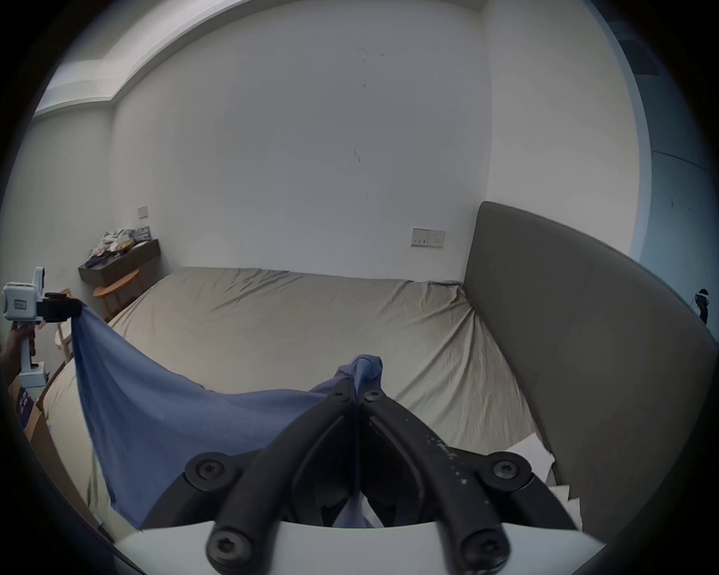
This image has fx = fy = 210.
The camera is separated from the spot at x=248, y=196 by 102 cm.
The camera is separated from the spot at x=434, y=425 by 45 cm.
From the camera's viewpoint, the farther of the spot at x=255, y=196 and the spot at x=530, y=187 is the spot at x=255, y=196.
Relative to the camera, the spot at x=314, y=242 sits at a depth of 112 cm.
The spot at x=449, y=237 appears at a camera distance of 105 cm.
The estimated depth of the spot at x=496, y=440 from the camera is 38 cm.
